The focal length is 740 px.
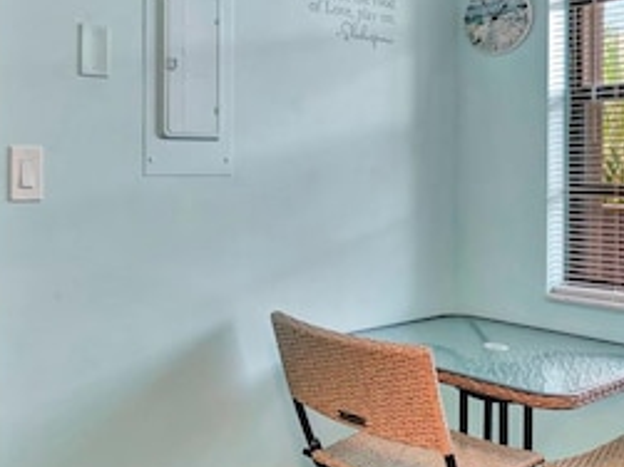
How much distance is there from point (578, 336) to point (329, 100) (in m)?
1.06

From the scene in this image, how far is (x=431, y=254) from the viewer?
8.99 feet

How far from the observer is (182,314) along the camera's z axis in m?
1.92

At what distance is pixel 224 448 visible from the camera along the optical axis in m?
2.05

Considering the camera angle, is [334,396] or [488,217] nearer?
[334,396]

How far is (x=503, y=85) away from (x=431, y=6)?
1.19 feet

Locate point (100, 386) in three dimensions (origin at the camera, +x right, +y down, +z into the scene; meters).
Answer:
(-0.52, 0.38, 1.75)

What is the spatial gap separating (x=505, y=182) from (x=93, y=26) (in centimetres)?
157

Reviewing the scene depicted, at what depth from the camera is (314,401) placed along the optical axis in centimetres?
189

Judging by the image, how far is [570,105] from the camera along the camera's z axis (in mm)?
2600

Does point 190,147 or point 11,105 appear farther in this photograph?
point 190,147

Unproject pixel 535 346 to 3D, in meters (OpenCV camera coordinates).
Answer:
(0.61, 0.32, 2.39)

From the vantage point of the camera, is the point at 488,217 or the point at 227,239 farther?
the point at 488,217

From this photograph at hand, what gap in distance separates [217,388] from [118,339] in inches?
14.1

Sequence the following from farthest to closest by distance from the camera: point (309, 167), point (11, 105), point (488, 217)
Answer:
1. point (488, 217)
2. point (309, 167)
3. point (11, 105)

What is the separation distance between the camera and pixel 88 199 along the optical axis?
1697 millimetres

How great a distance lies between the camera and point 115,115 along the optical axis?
174cm

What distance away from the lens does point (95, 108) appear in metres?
1.70

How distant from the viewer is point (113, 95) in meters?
1.73

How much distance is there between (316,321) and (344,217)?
1.11 feet

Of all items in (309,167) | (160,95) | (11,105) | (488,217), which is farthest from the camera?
(488,217)

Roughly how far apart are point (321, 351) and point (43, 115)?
859mm

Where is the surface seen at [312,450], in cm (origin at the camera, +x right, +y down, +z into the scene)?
(-2, 56, 200)
